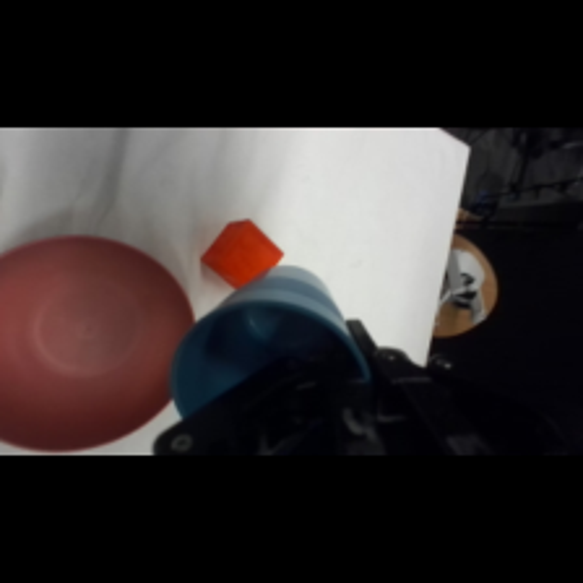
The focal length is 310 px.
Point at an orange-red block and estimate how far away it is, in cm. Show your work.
Position in the image: (240, 251)
Opposite edges: (222, 275), (262, 235)
Size in pixels = sqrt((262 - 222)**2 + (275 - 235)**2) = 57 px
Physical size ~ 5.9 cm
Distance from the camera = focal length * physical size / size in pixels = 310 * 5.9 / 57 = 32.1 cm
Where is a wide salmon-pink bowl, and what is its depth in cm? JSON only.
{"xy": [92, 329], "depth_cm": 30.2}
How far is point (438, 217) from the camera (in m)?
0.561
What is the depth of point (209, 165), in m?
0.344
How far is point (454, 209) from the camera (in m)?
0.583
